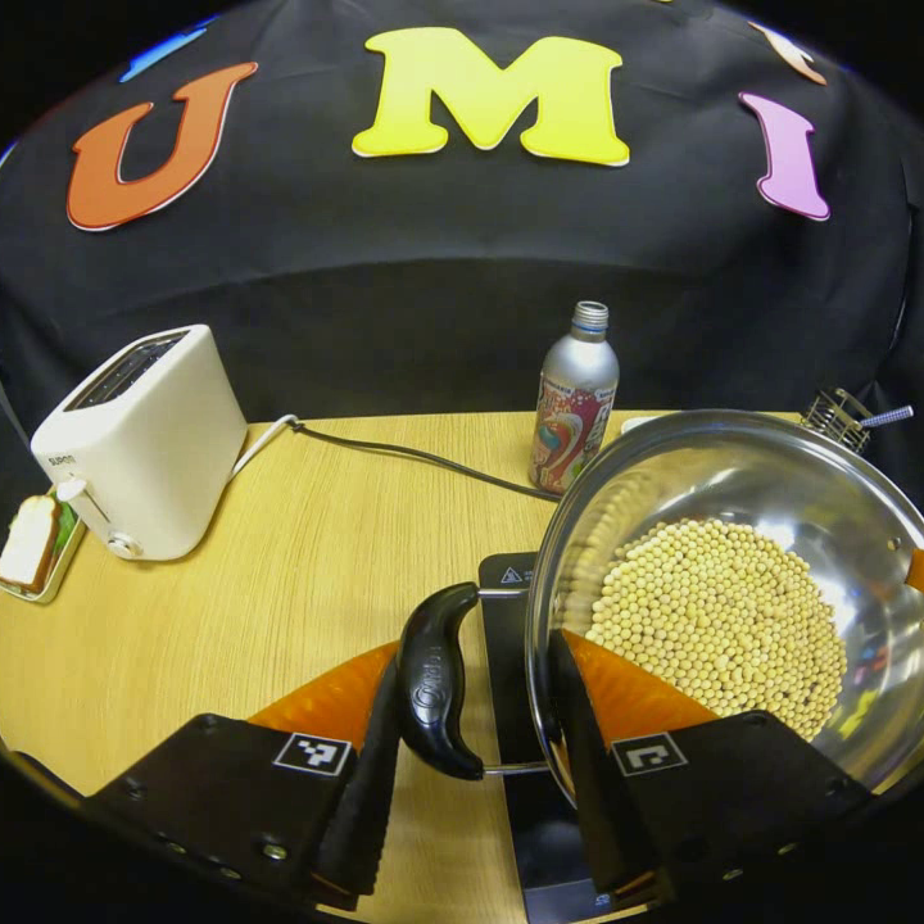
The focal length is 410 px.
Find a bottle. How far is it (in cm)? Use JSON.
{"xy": [579, 367], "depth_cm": 26.9}
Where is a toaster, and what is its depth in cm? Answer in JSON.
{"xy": [140, 440], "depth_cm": 21.0}
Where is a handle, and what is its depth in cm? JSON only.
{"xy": [430, 656], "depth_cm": 11.2}
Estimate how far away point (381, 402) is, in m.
0.533
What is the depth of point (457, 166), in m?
0.346
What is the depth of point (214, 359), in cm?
32.0
